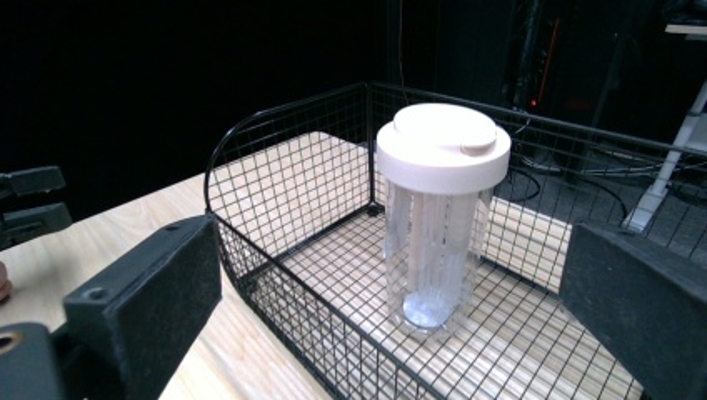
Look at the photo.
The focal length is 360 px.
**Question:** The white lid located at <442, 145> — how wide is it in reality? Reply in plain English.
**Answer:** Close to 7.9 centimetres.

